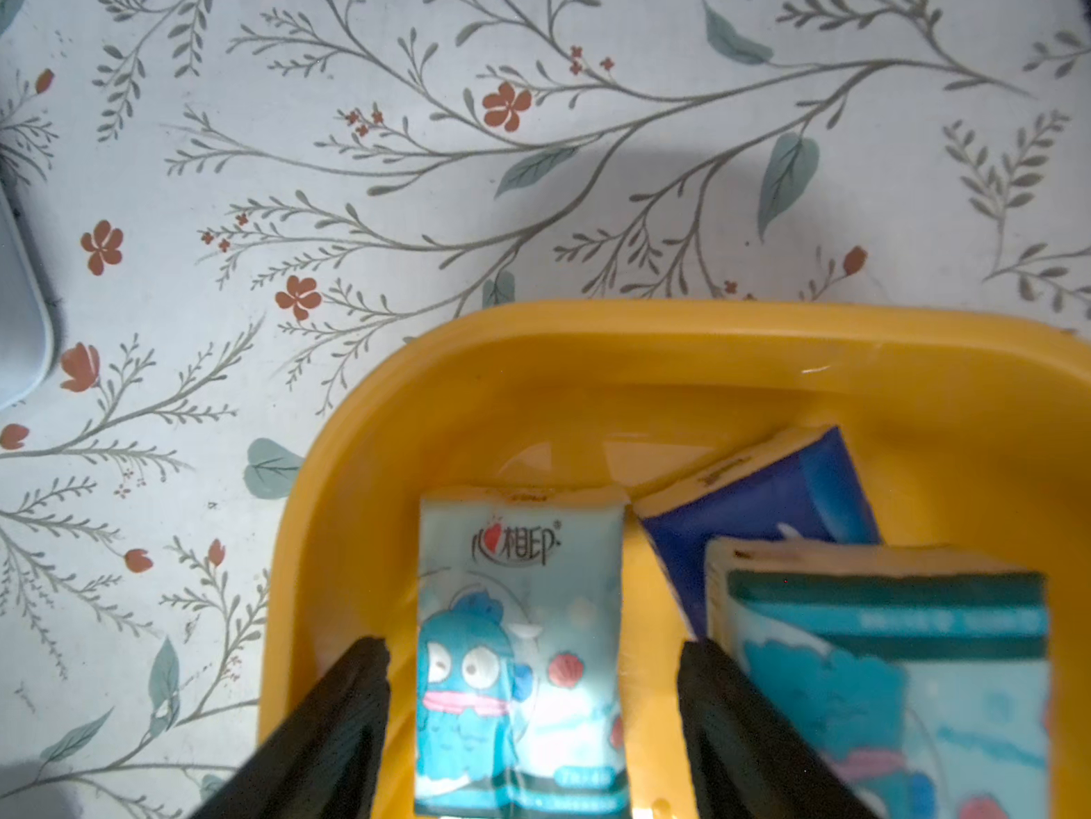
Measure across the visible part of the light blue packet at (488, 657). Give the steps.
Physical size ≈ 4.4 cm
Edge pixels: (417, 656), (617, 660)
Size in the image = √((617 − 417)² + (660 − 656)²) = 200 px
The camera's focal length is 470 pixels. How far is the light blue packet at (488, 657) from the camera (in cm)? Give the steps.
Depth = focal length × physical size / size in the image = 470 × 4.4 / 200 = 10.3 cm
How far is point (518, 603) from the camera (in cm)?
10.4
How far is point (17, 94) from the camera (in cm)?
16.8
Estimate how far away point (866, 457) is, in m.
0.13
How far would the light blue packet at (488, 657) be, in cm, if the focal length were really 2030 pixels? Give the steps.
Depth = focal length × physical size / size in the image = 2030 × 4.4 / 200 = 44.7 cm
